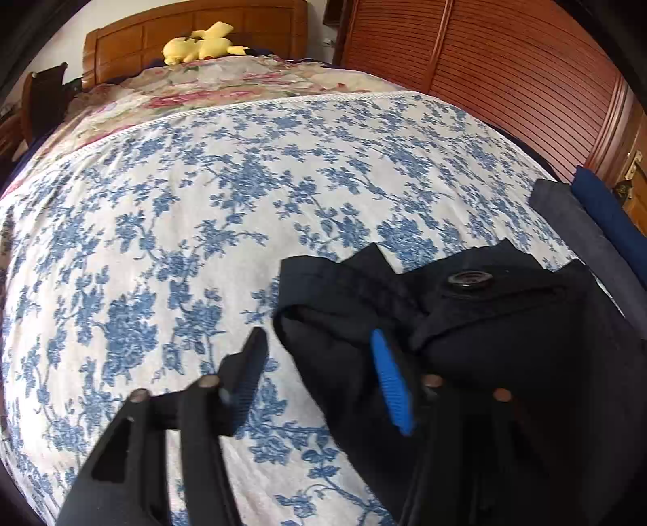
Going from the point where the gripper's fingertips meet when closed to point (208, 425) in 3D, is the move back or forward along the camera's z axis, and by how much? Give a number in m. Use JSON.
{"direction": "back", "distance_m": 0.072}

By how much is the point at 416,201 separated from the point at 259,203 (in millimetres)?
166

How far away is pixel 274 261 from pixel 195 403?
0.398 ft

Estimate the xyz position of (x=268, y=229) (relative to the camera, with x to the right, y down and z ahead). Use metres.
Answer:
(-0.042, -0.032, 0.196)

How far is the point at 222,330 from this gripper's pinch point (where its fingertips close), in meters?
0.06

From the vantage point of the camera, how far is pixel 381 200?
24.4cm

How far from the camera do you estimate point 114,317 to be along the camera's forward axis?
12.5 centimetres

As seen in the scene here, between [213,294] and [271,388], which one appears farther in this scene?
[213,294]

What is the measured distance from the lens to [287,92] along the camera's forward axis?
0.52m

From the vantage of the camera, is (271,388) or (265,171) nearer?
(271,388)

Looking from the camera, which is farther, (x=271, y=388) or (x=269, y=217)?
(x=269, y=217)

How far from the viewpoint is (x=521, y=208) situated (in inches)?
12.13

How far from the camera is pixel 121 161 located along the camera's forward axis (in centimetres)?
25.1

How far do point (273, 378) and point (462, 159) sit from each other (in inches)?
18.03

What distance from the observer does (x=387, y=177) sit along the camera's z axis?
279mm

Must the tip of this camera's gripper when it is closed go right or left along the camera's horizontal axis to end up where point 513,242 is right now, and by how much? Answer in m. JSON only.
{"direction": "right", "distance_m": 0.245}

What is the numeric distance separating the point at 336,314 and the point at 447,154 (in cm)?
39.0

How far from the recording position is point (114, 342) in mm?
114

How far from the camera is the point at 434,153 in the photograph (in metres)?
0.36

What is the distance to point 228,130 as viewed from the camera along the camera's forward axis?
1.072 feet

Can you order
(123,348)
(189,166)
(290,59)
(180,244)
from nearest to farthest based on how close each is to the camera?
(123,348) < (180,244) < (189,166) < (290,59)

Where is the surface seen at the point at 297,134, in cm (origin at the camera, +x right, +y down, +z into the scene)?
(-3.6, -20.0, 33.2)

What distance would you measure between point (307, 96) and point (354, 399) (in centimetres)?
58.9

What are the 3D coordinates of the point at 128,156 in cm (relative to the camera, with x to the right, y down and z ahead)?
(-28.7, -16.8, 26.0)

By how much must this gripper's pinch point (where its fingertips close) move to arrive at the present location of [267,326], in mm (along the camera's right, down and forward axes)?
(-31, -1, 13)

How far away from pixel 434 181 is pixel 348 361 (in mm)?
275

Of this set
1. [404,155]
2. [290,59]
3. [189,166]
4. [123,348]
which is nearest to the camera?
[123,348]
